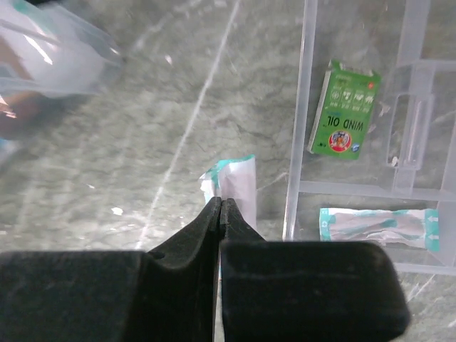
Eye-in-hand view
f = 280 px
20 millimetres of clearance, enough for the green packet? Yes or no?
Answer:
no
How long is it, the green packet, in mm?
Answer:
58
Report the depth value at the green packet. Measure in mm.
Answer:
182
